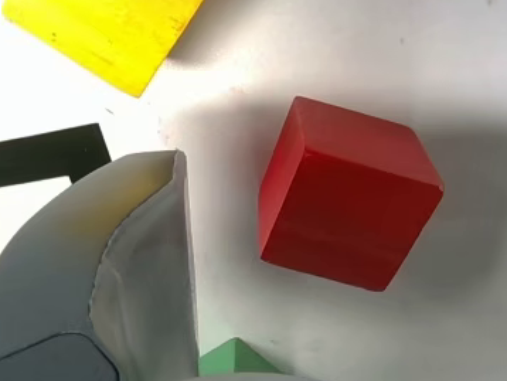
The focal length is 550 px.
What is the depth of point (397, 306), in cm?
22.4
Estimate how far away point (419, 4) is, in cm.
16.0
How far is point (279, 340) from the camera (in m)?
0.24
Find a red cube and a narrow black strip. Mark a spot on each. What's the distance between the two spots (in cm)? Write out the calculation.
Red cube: pixel (350, 193), depth ≈ 15.2 cm
Narrow black strip: pixel (71, 153), depth ≈ 20.2 cm
Difference in the image plane ≈ 8.8 cm
Depth difference = 20.2 - 15.2 = 5.0 cm
Distance = √(difference in the image plane² + depth difference²) = √(8.8² + 5.0²) = 10.1 cm
